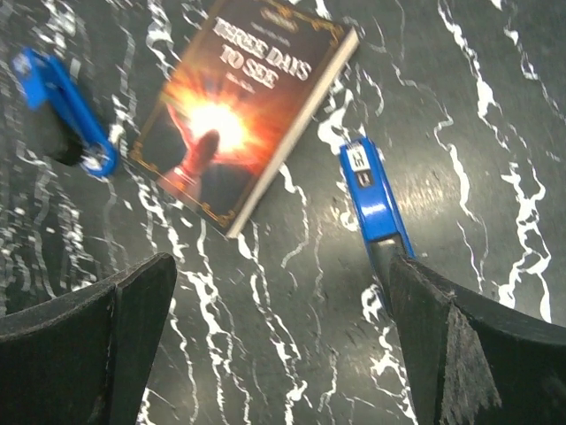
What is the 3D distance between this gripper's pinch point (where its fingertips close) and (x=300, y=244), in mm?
195

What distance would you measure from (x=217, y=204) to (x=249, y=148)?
0.06m

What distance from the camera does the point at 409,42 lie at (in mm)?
324

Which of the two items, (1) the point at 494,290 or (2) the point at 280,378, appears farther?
(2) the point at 280,378

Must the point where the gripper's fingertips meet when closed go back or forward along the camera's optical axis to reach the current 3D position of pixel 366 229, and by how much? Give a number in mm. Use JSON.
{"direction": "forward", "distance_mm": 130}

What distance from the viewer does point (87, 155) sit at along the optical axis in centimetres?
41.1

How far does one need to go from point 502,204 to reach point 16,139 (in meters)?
0.51

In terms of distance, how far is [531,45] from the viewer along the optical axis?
0.30m

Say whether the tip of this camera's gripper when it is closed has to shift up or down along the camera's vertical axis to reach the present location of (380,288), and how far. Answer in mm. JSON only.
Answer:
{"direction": "down", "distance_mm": 44}

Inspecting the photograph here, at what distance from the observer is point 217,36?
14.46 inches

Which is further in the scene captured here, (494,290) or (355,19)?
(355,19)

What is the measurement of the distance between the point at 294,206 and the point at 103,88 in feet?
0.81

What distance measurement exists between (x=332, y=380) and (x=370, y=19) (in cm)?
31.7

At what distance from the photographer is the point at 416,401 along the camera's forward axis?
0.11 m

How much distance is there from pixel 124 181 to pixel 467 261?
33.4cm

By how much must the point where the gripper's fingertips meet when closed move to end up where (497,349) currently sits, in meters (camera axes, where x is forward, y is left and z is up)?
(-0.082, -0.040, -0.006)

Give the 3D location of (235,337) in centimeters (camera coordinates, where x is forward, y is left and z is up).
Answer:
(35.7, 4.4, -11.6)

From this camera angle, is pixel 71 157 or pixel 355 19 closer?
pixel 355 19

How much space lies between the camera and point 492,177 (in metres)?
0.30

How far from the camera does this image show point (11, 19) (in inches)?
17.93

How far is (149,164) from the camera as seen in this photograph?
381 mm

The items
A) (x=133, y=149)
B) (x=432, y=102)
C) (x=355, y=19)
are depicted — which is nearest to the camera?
(x=432, y=102)

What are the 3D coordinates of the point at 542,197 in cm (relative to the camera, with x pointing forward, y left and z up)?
(28.9, -20.3, 1.2)

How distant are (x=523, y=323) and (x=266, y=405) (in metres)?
0.32

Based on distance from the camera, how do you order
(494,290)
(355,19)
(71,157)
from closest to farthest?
1. (494,290)
2. (355,19)
3. (71,157)

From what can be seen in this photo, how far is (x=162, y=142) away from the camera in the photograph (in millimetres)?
378

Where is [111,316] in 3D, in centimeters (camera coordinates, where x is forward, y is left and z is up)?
(10.0, 4.4, -2.7)
